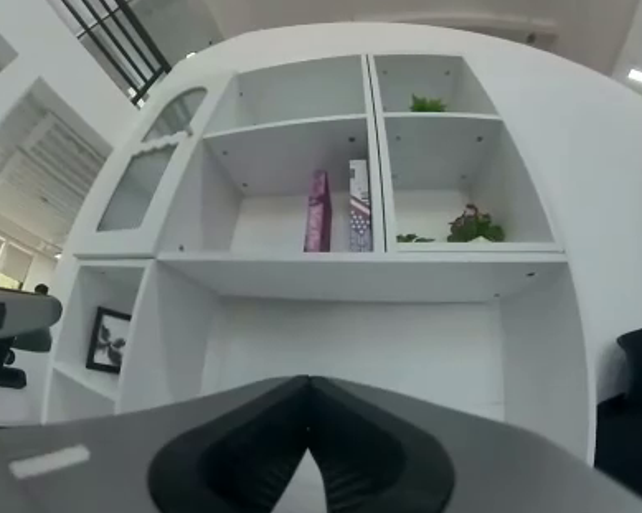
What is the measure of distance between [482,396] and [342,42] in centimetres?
177.8

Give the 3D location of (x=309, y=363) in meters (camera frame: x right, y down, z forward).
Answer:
(-0.025, 0.243, 0.536)

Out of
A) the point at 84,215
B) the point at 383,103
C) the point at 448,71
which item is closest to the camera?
the point at 448,71

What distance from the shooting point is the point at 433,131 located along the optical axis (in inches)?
18.78

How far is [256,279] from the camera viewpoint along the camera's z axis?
0.463 m

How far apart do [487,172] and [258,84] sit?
0.709 meters

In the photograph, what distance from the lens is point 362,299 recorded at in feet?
1.768

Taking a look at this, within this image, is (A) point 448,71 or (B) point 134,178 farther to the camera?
(A) point 448,71

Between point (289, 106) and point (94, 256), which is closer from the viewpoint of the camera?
point (94, 256)

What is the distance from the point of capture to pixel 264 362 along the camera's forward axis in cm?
55.4

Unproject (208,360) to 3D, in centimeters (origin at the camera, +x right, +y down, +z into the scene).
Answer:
(-27.6, 25.8, 55.6)

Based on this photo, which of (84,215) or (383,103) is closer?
(383,103)

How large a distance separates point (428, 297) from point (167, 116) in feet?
2.843

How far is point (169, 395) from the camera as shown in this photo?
1.371 ft

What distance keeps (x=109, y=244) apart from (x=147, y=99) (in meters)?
2.074

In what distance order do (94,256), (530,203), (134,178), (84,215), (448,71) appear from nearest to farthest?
(530,203) < (94,256) < (134,178) < (448,71) < (84,215)

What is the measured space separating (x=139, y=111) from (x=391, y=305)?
235.3 centimetres

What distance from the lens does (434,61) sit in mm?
566

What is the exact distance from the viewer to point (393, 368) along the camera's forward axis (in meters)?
0.501

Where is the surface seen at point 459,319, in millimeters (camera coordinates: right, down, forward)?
(312, 140, 514)

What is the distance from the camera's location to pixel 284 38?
144.4 centimetres

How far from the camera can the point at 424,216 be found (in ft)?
2.027

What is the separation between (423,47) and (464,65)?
2.600 ft
